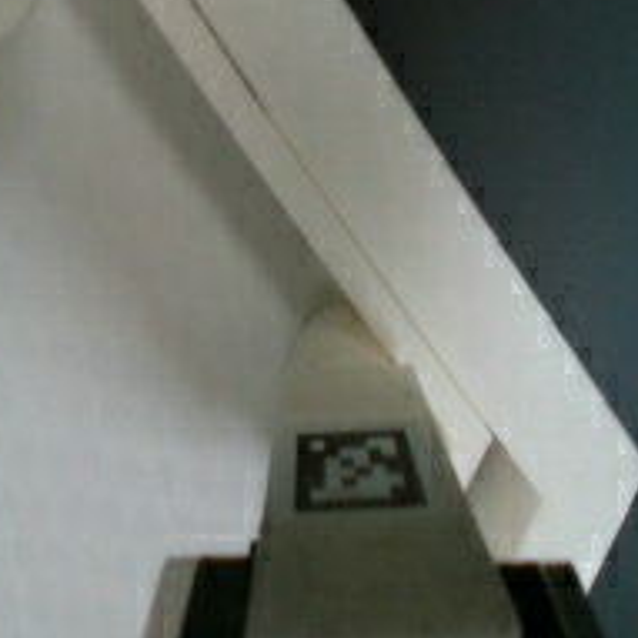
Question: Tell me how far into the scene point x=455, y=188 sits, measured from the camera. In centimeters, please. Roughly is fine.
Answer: 12

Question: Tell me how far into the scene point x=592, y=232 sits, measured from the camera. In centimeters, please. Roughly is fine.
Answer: 15

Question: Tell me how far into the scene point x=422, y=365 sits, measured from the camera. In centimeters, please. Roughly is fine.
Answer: 13

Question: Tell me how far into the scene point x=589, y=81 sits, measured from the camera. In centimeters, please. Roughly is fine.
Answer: 14

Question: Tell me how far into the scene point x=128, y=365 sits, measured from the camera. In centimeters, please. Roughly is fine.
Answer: 15

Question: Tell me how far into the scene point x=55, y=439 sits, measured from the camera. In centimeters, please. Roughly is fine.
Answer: 15

